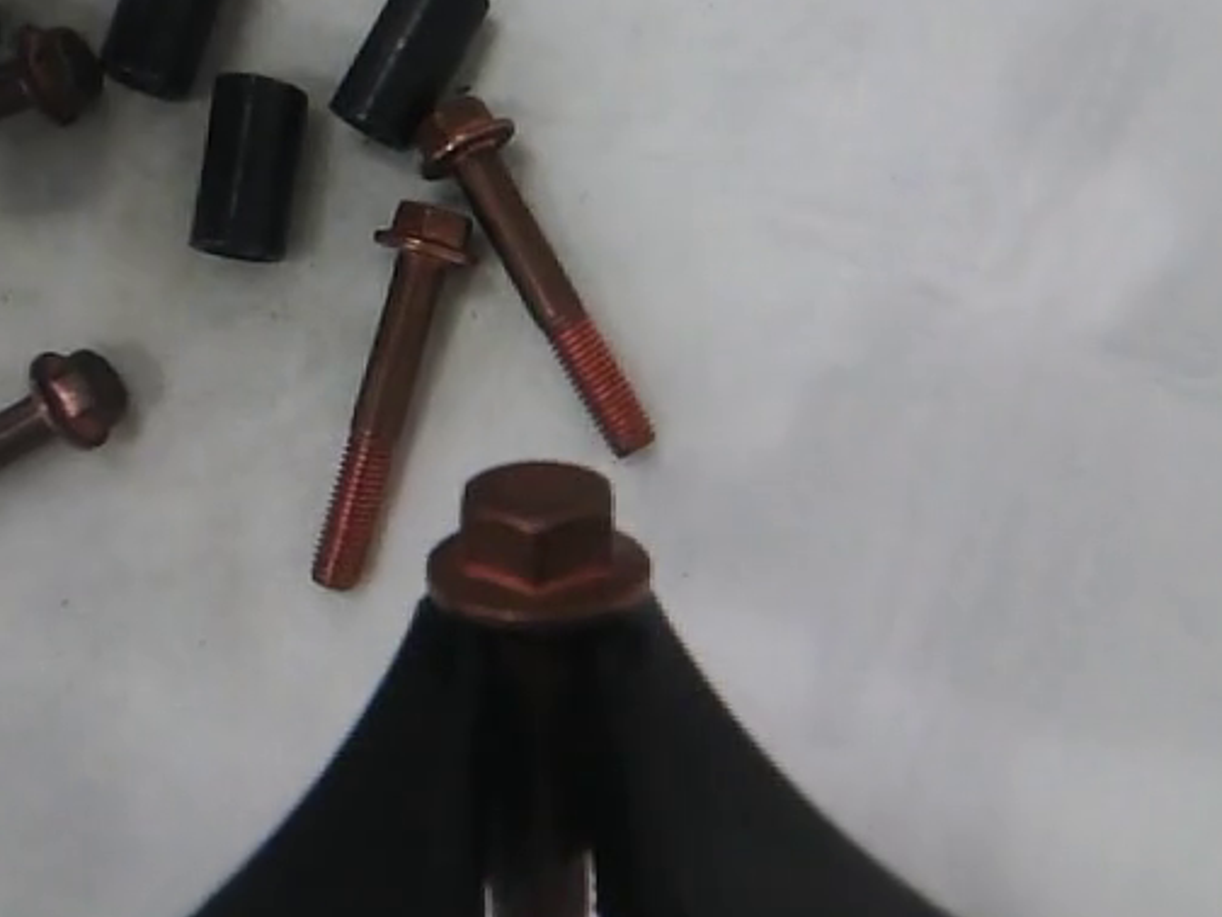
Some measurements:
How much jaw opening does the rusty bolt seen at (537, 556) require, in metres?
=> Around 0.017 metres, I'd say.
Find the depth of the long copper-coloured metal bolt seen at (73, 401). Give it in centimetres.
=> It's about 21.8 centimetres away.
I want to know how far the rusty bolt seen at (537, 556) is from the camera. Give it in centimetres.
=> Roughly 9.4 centimetres from the viewpoint.
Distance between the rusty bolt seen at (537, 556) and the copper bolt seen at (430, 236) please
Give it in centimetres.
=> Best guess: 13.0 centimetres.
